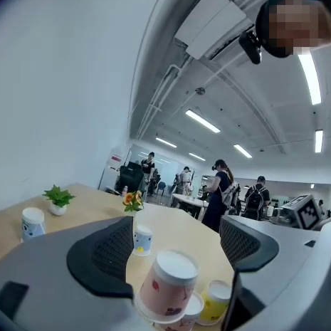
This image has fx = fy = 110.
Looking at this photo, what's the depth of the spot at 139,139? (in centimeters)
Close to 523.6 centimeters.
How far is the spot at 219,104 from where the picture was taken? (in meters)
Around 2.835 meters.
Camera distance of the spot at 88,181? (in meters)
I'd say 1.244 meters.
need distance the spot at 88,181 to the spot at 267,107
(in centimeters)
Approximately 415.6 centimeters.
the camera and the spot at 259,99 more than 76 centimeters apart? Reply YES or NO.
YES
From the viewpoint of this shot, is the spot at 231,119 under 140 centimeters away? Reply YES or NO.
NO
